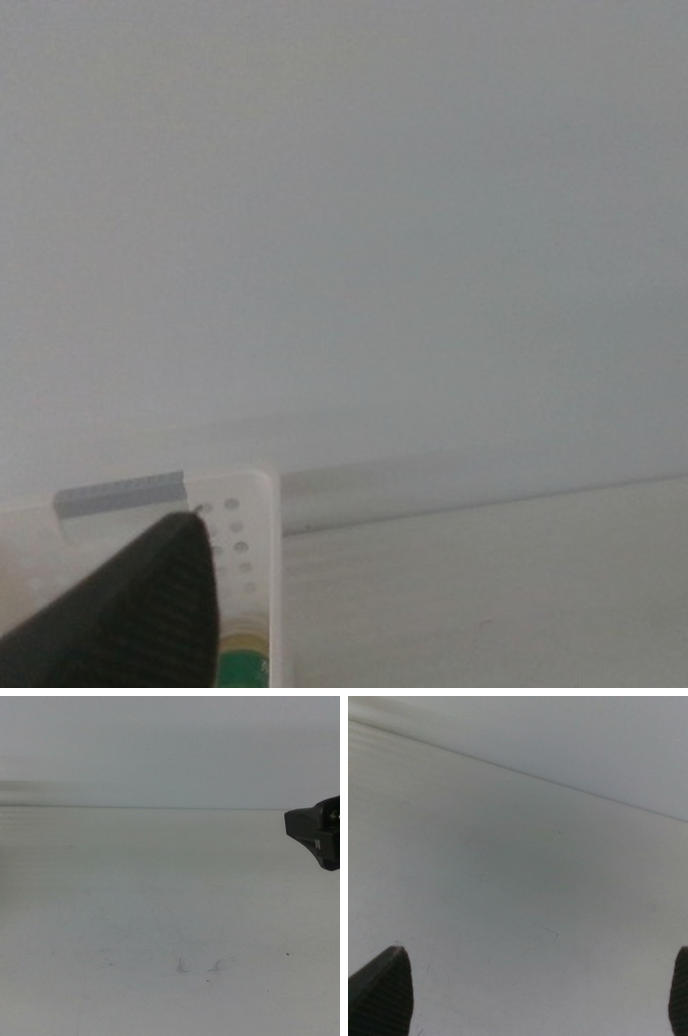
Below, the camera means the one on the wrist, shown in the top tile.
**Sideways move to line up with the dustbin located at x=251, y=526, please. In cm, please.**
left: 12.5

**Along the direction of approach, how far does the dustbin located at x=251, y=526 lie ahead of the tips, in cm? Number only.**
35.1

